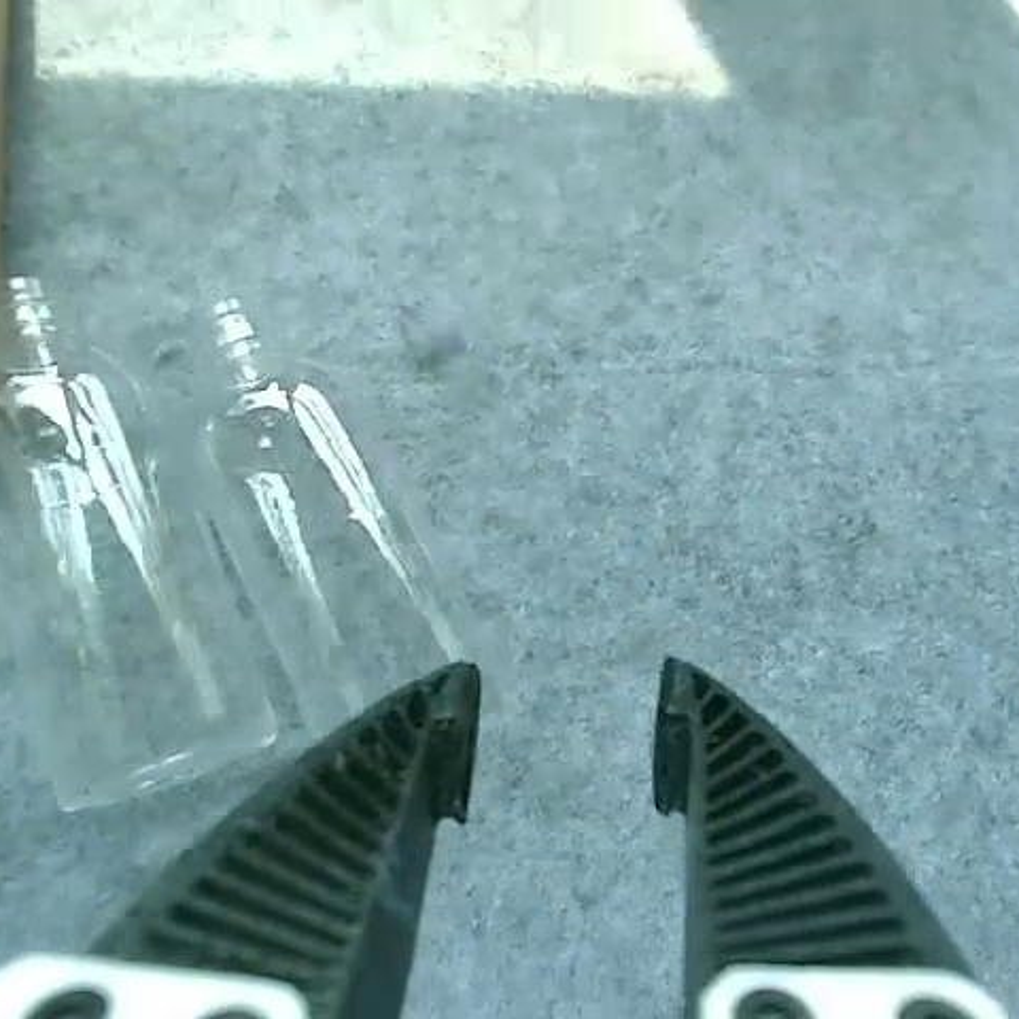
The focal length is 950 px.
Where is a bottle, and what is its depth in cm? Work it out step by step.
Pixel: (143, 701)
Endpoints: (4, 307), (173, 783)
Span in pixels = √((173 - 4)² + (783 - 307)²) = 505 px
Actual span ≈ 11.3 cm
Depth = focal length × actual span / span in pixels = 950 × 11.3 / 505 = 21.3 cm
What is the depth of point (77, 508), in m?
0.21
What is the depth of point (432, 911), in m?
0.20
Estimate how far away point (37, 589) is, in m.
0.20
